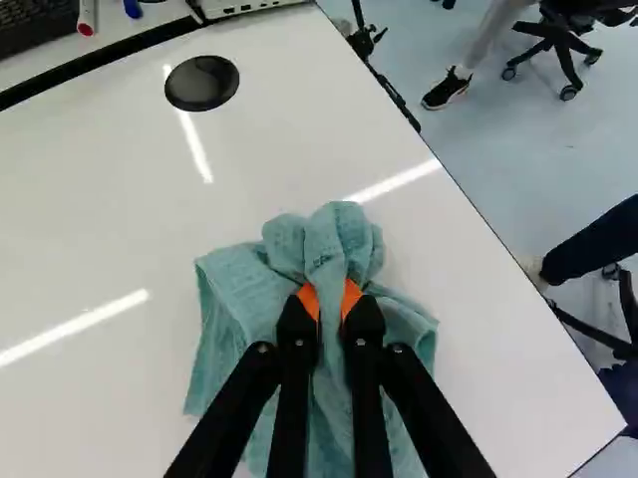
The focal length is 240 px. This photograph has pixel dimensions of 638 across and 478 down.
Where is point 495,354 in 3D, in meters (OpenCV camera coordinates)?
(0.143, 0.090, 0.201)

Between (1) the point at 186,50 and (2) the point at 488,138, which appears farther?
(2) the point at 488,138

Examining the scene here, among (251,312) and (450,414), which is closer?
(450,414)

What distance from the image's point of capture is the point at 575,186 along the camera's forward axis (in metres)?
1.163

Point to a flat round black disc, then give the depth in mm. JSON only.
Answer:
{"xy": [200, 83], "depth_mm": 282}

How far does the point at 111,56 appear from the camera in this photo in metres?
0.299

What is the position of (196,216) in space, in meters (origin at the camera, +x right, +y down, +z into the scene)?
(-0.128, -0.031, 0.234)

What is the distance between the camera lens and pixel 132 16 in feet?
1.024

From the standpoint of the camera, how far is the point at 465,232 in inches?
9.17

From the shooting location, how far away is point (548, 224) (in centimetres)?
110.3

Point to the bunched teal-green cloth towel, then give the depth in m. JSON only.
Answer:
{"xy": [345, 228], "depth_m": 0.158}

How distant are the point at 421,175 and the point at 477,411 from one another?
21.7cm

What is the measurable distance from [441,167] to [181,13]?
1.324ft

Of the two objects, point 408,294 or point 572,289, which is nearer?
point 408,294

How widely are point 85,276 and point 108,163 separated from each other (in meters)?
0.122

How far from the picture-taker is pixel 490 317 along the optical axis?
21.0 centimetres

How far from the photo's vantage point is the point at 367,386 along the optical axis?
105 mm

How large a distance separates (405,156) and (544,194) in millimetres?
1332

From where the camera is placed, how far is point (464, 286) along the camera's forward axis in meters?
0.218

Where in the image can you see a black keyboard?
(35, 25)
